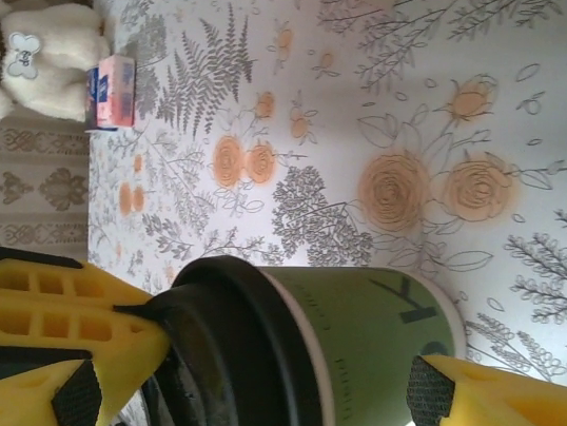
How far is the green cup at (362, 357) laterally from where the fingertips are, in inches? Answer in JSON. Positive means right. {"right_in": 1.3}
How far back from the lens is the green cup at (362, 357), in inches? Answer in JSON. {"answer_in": 4.8}
